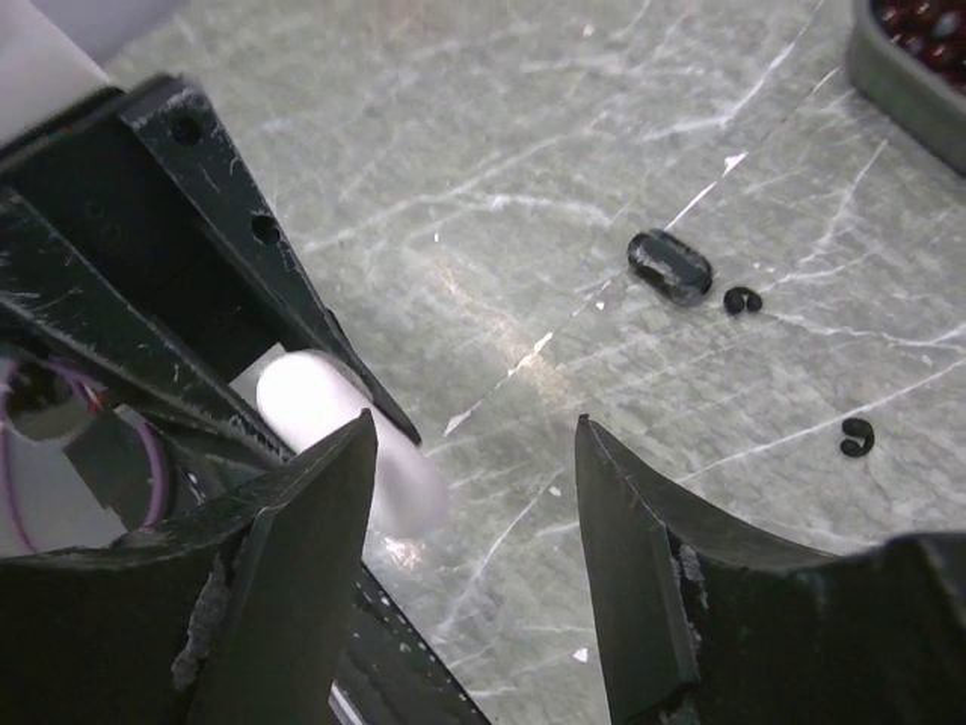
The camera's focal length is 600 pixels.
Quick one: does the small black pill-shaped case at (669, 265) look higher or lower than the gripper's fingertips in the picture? higher
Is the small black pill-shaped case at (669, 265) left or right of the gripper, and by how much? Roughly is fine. 13 cm to the right
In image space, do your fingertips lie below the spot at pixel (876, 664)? no
